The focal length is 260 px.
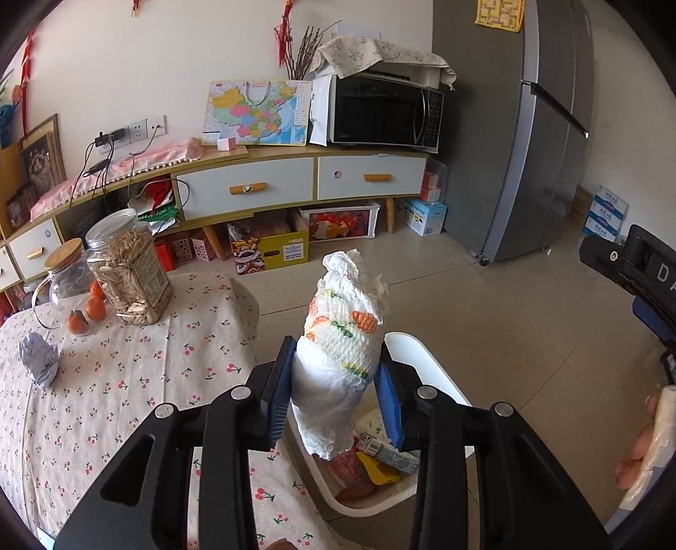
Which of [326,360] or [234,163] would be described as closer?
[326,360]

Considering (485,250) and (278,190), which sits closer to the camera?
(278,190)

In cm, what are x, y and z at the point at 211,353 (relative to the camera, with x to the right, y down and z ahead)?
(-15.2, 9.2, 29.2)

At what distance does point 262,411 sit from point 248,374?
229mm

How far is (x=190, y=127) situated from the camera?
808 mm

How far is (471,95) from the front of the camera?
0.78 m

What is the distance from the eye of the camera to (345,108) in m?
0.71

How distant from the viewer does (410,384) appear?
85 millimetres

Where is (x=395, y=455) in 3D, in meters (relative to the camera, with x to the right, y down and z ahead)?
(0.113, 0.315, 0.383)

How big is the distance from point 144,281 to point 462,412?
368 mm

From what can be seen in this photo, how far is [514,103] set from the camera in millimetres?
617

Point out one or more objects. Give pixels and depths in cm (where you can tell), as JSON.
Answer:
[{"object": "crumpled grey wad", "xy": [40, 360]}, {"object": "rolled-up diaper", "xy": [338, 351], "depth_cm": 9.6}, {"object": "table", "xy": [85, 415]}, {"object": "white bin", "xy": [422, 360], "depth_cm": 37.1}]

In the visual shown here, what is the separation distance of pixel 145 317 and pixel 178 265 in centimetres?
75.1

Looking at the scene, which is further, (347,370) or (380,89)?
(380,89)

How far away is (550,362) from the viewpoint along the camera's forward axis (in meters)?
0.62

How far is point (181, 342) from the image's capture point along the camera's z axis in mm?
293

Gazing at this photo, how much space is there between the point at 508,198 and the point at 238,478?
3.627ft

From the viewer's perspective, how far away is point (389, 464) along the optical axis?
1.251 feet
